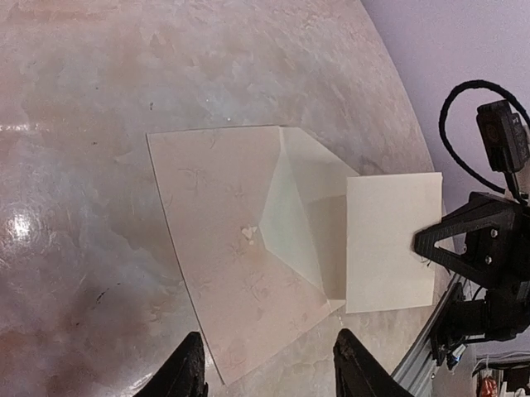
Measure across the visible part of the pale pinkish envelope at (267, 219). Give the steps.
True size ≈ 16.0 cm
Edge pixels: (243, 128), (299, 335)
Size in pixels = sqrt((299 - 243)^2 + (335 - 128)^2) = 214 px
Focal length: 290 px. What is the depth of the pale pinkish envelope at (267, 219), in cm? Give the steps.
Depth = focal length * true size / size in pixels = 290 * 16.0 / 214 = 21.7 cm
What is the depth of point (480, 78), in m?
0.473
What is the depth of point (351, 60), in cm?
38.9
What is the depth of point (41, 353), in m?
0.097
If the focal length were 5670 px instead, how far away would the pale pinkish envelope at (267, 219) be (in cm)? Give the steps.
Depth = focal length * true size / size in pixels = 5670 * 16.0 / 214 = 423.9 cm
